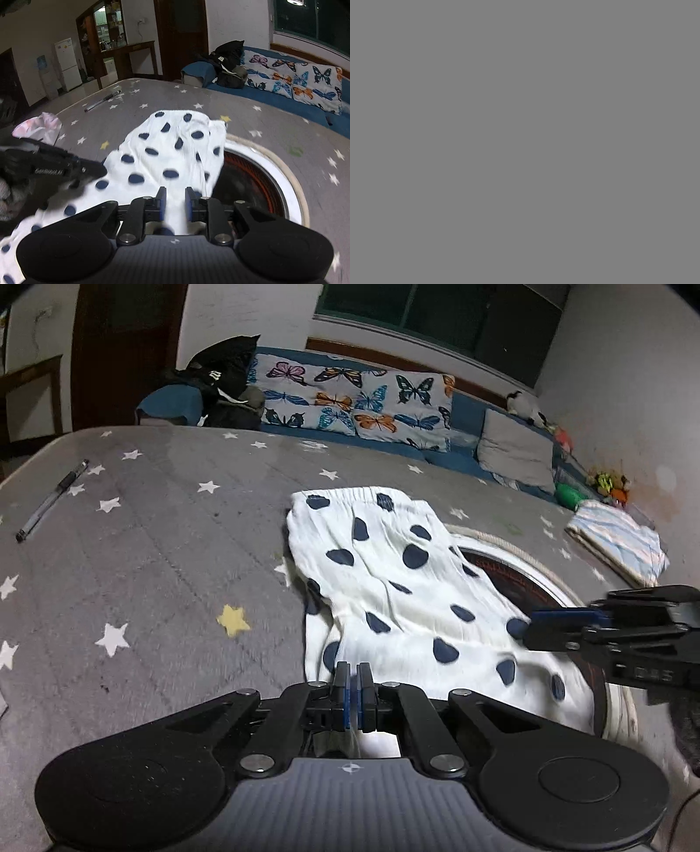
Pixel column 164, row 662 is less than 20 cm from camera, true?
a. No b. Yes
b
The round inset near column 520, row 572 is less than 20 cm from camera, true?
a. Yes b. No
b
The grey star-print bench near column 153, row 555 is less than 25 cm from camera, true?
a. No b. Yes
b
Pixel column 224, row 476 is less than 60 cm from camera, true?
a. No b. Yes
b
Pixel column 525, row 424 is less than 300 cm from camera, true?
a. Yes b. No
a
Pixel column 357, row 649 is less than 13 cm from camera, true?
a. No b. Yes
a
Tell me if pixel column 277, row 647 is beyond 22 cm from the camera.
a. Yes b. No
b
